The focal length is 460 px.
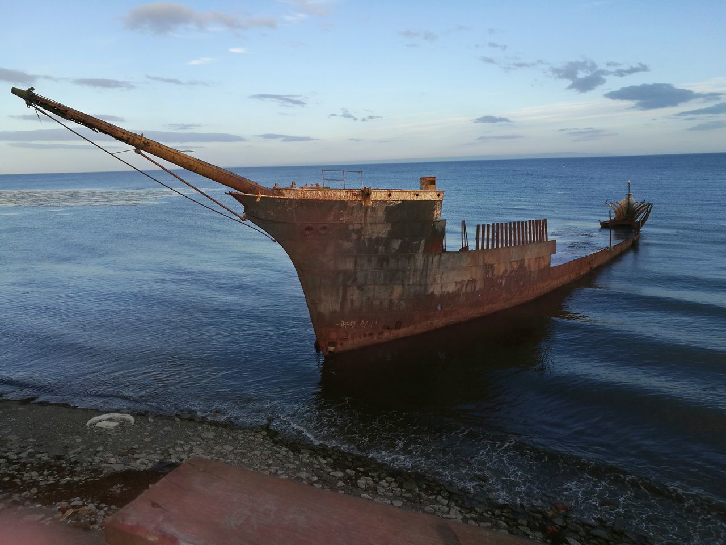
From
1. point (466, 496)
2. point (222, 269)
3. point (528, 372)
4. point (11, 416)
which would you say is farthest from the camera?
point (222, 269)

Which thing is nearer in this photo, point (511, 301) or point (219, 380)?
point (219, 380)

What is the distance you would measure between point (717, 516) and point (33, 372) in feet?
70.0

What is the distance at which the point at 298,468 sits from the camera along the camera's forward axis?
1121 cm

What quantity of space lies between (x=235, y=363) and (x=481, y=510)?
36.0 ft

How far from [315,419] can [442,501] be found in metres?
5.02

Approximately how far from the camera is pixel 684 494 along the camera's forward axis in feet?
35.4

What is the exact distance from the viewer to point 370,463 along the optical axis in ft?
38.3

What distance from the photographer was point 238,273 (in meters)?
32.6

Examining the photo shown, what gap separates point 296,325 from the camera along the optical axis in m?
22.0

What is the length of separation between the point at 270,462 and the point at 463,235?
48.7 ft

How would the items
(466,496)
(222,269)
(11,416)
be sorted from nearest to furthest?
(466,496), (11,416), (222,269)

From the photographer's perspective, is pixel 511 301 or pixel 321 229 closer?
pixel 321 229

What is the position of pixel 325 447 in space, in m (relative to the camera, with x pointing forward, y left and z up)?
(12.43, 1.01, -4.75)

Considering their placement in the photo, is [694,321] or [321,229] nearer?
[321,229]

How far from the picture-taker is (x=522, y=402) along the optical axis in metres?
15.2

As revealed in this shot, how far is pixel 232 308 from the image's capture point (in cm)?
2441

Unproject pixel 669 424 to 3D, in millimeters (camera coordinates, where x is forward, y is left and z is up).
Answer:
(13703, -9181, -4561)

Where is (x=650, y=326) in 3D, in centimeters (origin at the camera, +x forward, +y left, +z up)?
(2142, -1348, -251)

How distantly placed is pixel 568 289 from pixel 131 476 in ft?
83.7

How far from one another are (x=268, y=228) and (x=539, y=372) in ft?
37.8

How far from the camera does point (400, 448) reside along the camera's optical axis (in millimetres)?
12438

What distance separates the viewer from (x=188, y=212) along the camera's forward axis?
7906cm
